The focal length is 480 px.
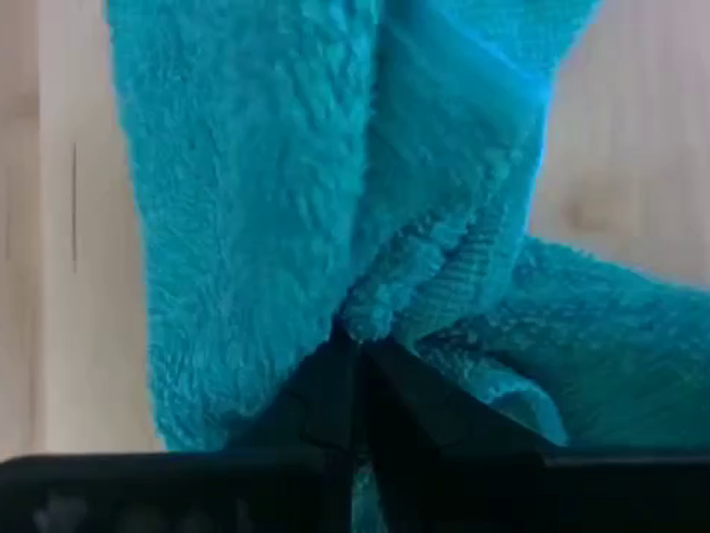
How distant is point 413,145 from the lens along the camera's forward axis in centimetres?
9.7

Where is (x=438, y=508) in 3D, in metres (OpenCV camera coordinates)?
(0.010, 0.030, 0.061)

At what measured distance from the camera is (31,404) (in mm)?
121

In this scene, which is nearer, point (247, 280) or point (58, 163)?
point (247, 280)

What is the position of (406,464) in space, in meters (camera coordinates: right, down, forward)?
(0.008, 0.030, 0.074)

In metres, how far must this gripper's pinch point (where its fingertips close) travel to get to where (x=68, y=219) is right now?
0.09

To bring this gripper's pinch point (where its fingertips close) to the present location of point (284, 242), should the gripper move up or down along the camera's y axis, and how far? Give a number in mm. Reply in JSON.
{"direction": "up", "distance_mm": 23}

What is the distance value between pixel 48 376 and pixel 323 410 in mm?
94

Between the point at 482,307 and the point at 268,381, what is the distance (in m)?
0.05

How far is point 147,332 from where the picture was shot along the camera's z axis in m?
0.11

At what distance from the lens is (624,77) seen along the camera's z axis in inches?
4.04

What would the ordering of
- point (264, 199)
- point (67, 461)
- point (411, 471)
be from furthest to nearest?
point (264, 199), point (411, 471), point (67, 461)

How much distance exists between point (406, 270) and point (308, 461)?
6.7 cm

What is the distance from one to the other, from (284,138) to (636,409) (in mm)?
89

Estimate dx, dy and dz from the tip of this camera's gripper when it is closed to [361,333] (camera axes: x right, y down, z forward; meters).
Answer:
(-0.001, -0.005, -0.012)

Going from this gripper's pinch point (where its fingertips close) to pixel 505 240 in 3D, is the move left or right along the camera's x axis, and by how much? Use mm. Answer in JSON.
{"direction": "right", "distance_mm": 28}

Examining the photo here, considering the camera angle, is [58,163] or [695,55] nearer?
[695,55]

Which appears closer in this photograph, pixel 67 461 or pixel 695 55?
pixel 67 461

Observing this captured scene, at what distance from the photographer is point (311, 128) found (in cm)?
8.8

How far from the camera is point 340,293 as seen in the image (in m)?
0.10

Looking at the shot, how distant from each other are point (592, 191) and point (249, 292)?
73 mm

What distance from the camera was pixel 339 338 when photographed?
0.10 metres

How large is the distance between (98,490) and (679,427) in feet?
0.36

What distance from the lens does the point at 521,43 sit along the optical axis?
0.341 feet

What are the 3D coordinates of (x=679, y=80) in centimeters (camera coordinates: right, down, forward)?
(6.5, -3.8, 10.1)

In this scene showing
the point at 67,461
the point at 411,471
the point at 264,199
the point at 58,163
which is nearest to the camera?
the point at 67,461

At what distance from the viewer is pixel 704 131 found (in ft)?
0.33
